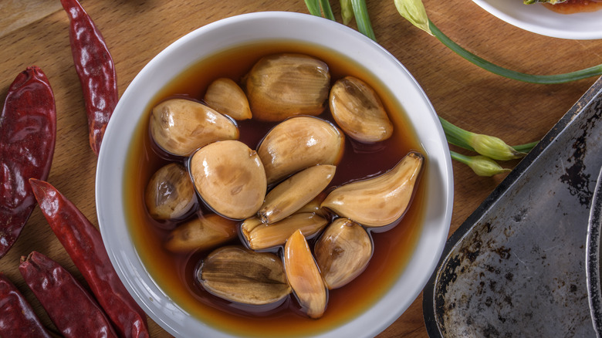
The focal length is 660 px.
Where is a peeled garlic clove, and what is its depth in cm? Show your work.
Location: (378, 194)
Edges: (336, 214), (420, 172)
Apparent size = sqrt((420 - 336)^2 + (214 - 172)^2) = 94 px
True size ≈ 2.9 cm
Distance = focal length * true size / apparent size = 660 * 2.9 / 94 = 20.4 cm
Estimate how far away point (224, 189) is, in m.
0.194
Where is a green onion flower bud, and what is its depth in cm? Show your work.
Location: (479, 164)
Edges: (449, 153), (509, 170)
Apparent size = sqrt((509 - 449)^2 + (170 - 153)^2) = 62 px
True size ≈ 2.1 cm
Distance = focal length * true size / apparent size = 660 * 2.1 / 62 = 22.4 cm
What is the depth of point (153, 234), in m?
0.210
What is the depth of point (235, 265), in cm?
20.4
